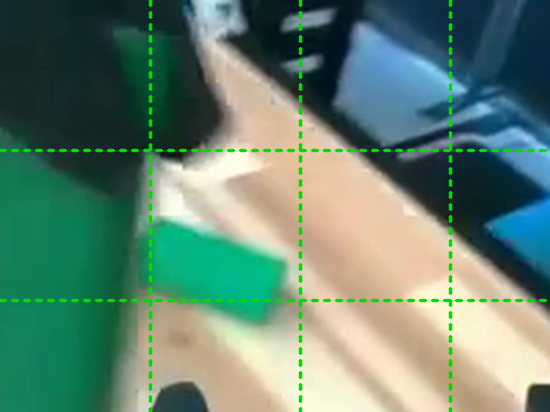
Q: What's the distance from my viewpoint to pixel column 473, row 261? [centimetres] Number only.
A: 41.8
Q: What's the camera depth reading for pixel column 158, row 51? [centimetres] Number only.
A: 11.8
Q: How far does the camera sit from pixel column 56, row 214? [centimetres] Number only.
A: 13.2
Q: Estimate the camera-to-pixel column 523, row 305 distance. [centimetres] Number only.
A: 39.9
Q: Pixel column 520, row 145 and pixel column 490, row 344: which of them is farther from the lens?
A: pixel column 520, row 145
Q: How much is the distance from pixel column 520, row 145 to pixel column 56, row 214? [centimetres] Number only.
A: 210.3
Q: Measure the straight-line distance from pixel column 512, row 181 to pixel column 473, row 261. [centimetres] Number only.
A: 163.9
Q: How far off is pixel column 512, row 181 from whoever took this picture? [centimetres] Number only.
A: 199.7
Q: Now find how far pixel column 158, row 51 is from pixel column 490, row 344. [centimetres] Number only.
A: 28.9
